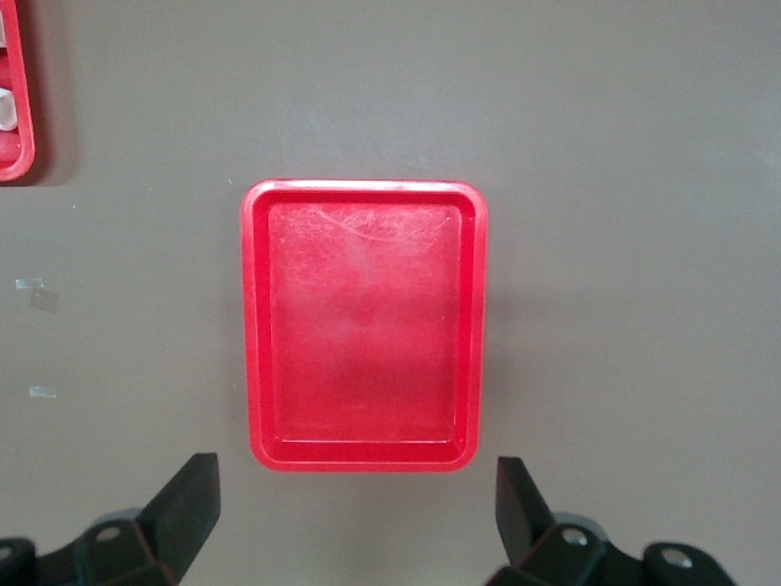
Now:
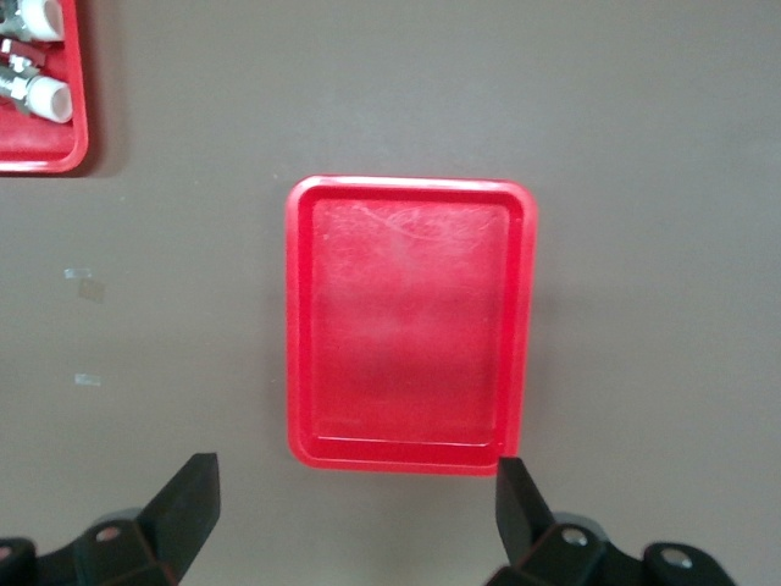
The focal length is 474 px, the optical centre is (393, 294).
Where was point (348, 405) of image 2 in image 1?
[310, 408]
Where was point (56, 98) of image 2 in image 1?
[1, 106]
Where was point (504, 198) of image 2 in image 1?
[456, 198]
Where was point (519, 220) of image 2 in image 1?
[471, 219]
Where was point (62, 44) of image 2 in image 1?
[5, 51]
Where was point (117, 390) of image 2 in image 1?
[74, 401]
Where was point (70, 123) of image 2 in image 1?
[15, 131]
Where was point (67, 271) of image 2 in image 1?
[18, 282]
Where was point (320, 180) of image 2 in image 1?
[274, 184]
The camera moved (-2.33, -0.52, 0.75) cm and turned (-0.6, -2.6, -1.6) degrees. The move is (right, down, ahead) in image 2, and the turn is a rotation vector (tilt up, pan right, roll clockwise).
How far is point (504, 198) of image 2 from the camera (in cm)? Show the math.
Match in image 1: (456, 198)
Lens distortion: small
With the camera's turn undone = (456, 198) rotated by (0.6, 2.6, 1.6) degrees = (481, 194)
Parallax in x = 481 - 504 = -23 px
Pixels from centre = 481 - 393 = 88 px
Depth = (focal length · move right - pixels from centre · move ahead) / parallax = (474 · (-2.33) - 88 · 0.75) / (-23) = (-1104.42 - 66) / (-23) = -1170.42 / (-23) = 50.9 cm
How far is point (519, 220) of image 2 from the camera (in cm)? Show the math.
Match in image 1: (471, 219)
Lens distortion: small
With the camera's turn undone = (471, 219) rotated by (0.6, 2.6, 1.6) degrees = (496, 216)
Parallax in x = 496 - 519 = -23 px
Pixels from centre = 496 - 393 = 103 px
Depth = (focal length · move right - pixels from centre · move ahead) / parallax = (474 · (-2.33) - 103 · 0.75) / (-23) = (-1104.42 - 77.25) / (-23) = -1181.67 / (-23) = 51.4 cm
